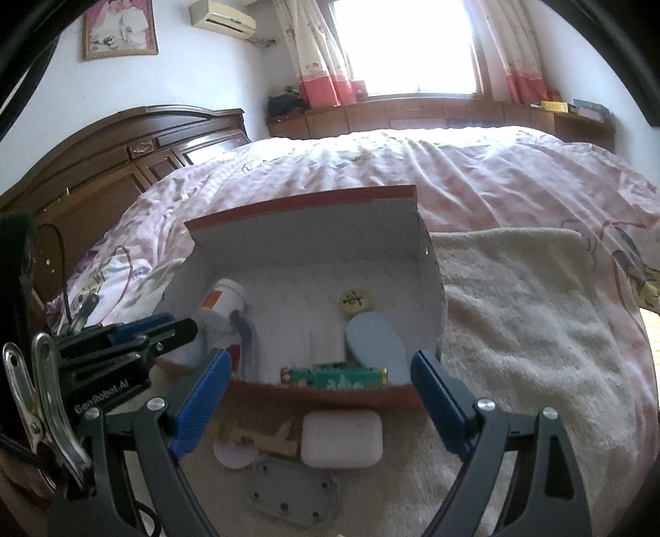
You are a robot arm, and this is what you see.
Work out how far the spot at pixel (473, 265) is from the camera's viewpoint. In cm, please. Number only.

23.2

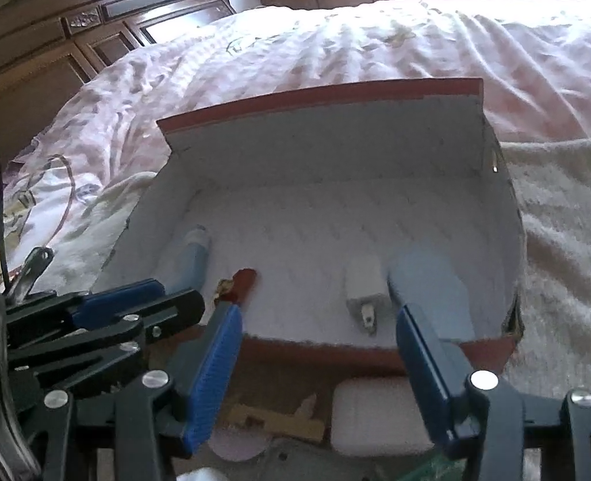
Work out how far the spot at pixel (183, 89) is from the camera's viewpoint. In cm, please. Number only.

66.5

